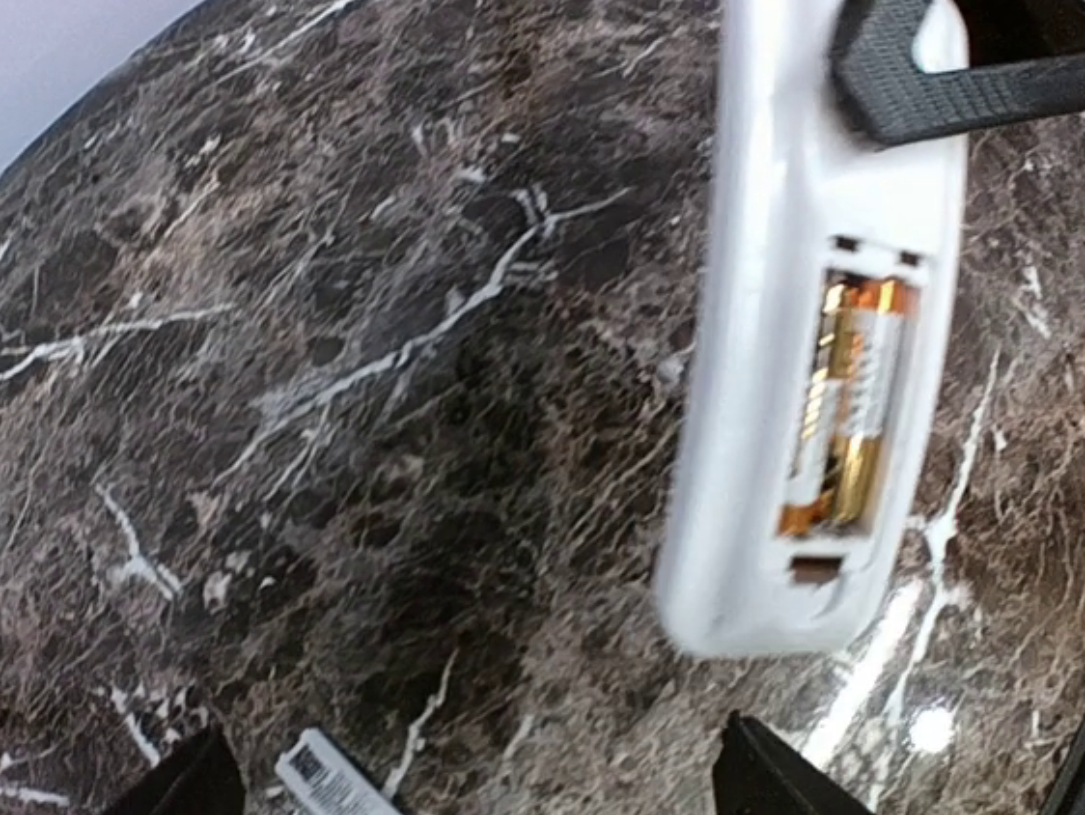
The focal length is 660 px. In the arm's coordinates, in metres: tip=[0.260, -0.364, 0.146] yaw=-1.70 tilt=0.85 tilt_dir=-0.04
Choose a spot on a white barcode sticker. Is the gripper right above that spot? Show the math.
White barcode sticker: pixel (340, 798)
Going straight down, the gripper lands at: (517, 727)
Error right in the picture: about -0.062 m
Error up in the picture: about -0.027 m
Picture right, in the arm's axes = (cos(yaw), sin(yaw)) = (cos(-1.70), sin(-1.70)) = (-0.129, -0.992)
Picture up, in the arm's axes = (-sin(yaw), cos(yaw)) = (0.992, -0.129)
Move = error right * picture right + error up * picture up = -0.062 * (-0.129, -0.992) + (-0.027) * (0.992, -0.129) = (-0.019, 0.065) m
New position = tip + move = (0.260, -0.364) + (-0.019, 0.065) = (0.241, -0.299) m
Length of the move = sqrt((-0.019)^2 + 0.065^2) = 0.068 m
Lined up (within 0.02 m)? 0.068 >= 0.02, so no
